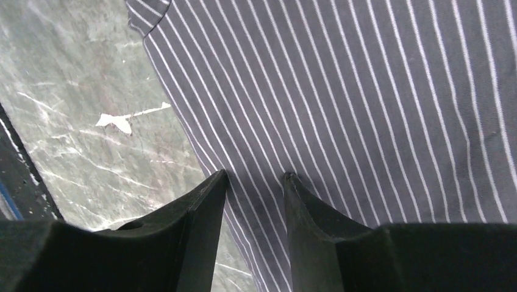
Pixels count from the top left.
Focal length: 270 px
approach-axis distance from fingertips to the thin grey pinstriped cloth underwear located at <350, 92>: 0.013 m.
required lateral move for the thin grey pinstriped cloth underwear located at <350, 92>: Right.
